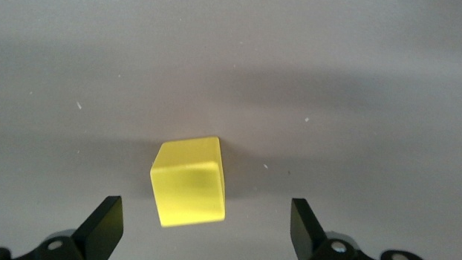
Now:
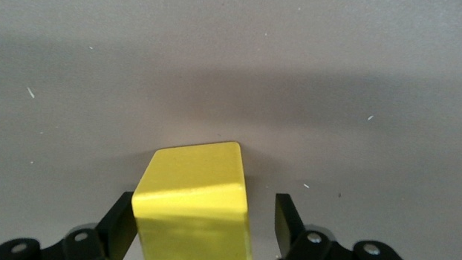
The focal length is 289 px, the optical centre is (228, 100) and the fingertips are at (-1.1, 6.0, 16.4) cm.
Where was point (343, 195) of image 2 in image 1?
[292, 173]
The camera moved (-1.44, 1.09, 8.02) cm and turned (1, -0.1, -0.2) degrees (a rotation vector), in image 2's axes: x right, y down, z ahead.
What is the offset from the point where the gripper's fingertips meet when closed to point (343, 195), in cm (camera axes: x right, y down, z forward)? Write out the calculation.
Same point in image 1: (292, 173)
Lens distortion: small
Without the rotation = (292, 173) rotated by (-1, 0.1, 0.2) degrees = (293, 179)
Shift in x = 293 - 343 = -50 px
Pixels from centre = 293 - 228 = 65 px
Depth = (focal length × move right - pixels from centre × move ahead) / shift = (289 × (-1.44) - 65 × 8.02) / (-50) = (-416.16 - 521.3) / (-50) = -937.46 / (-50) = 18.7 cm
Right of the camera = (x - centre x) × depth / focal length = (343 - 228) × 18.7 / 289 = 7.4 cm
Down from the camera = (y - centre y) × depth / focal length = (195 - 100) × 18.7 / 289 = 6.1 cm
Offset = (right, down, depth) - fingertips = (7.4, 6.1, 18.7) - (-1.1, 6.0, 16.4) = (8.5, 0.1, 2.3) cm
Between the fingers? no
